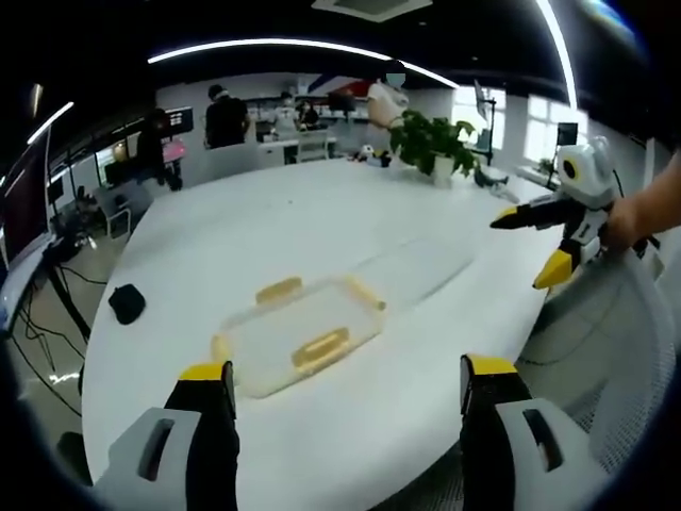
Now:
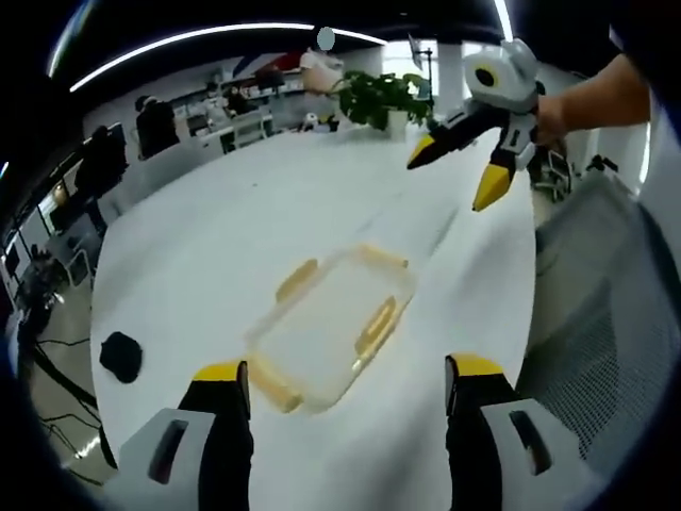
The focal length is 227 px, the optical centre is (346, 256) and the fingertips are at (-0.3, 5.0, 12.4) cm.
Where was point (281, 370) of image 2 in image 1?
[236, 356]
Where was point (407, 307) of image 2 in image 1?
[367, 342]
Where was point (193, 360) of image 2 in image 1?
[180, 324]
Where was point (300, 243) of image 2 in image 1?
[306, 261]
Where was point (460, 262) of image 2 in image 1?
[439, 319]
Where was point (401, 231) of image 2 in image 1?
[397, 276]
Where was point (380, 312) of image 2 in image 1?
[324, 337]
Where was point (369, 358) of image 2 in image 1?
[306, 373]
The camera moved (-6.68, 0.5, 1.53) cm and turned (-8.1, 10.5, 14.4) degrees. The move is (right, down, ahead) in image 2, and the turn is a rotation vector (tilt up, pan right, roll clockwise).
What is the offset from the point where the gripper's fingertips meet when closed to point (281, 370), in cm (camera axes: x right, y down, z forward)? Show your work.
Same point in image 1: (236, 356)
Lens distortion: too large to triangulate
Estimated depth ≈ 18.1 cm
Right of the camera ≈ -5.9 cm
Down from the camera ≈ 10.3 cm
Offset = (right, down, depth) - fingertips = (-5.9, 10.3, 18.1) - (-0.3, 5.0, 12.4) = (-5.6, 5.3, 5.7) cm
Between the fingers? no
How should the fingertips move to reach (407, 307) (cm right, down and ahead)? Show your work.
Same point in image 1: (367, 342)
Lens distortion: small
Without the rotation = (367, 342) rotated by (8.1, -10.5, -14.4) degrees = (342, 304)
Shift in x = 342 - 407 = -65 px
Pixels from centre = 342 - 346 = -4 px
Depth = (focal length * move right - pixels from centre * move ahead) / shift = (227 * (-6.68) - (-4) * 1.53) / (-65) = (-1516.36 - (-6.12)) / (-65) = -1510.24 / (-65) = 23.2 cm
Right of the camera ≈ 6.5 cm
Down from the camera ≈ 5.4 cm
Offset = (right, down, depth) - fingertips = (6.5, 5.4, 23.2) - (-0.3, 5.0, 12.4) = (6.8, 0.4, 10.8) cm
Between the fingers? no
